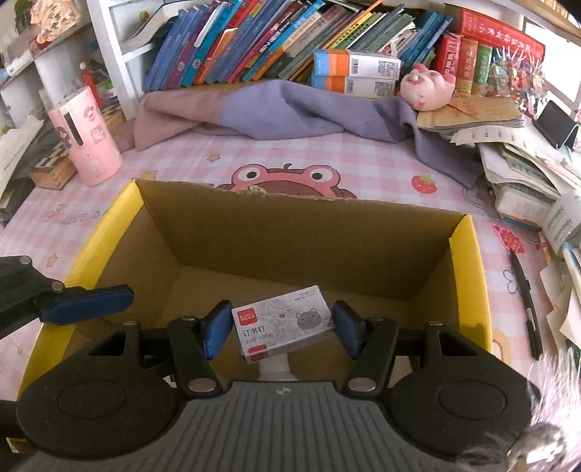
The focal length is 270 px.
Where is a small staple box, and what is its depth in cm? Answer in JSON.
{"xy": [283, 321], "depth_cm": 13.1}
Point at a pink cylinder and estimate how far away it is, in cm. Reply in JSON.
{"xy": [87, 138], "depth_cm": 32.7}
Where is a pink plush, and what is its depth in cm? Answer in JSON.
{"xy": [429, 87], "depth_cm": 32.8}
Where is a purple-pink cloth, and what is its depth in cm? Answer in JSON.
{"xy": [276, 109], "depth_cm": 39.1}
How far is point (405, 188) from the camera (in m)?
0.325
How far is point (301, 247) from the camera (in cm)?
19.8
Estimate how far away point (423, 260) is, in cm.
17.3
